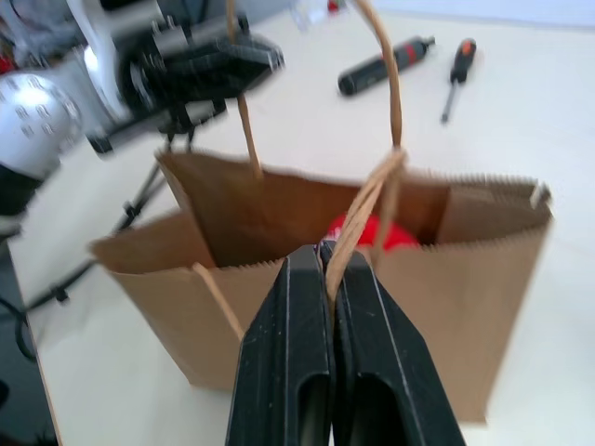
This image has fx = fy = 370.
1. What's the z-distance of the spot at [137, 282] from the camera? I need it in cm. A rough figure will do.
16 cm
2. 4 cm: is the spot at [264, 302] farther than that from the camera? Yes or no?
yes
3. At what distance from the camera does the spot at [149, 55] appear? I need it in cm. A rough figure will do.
19 cm
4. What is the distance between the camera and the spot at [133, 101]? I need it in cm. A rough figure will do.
20 cm
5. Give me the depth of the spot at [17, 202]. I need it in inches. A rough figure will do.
10 in
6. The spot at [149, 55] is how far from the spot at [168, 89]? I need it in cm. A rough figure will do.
2 cm
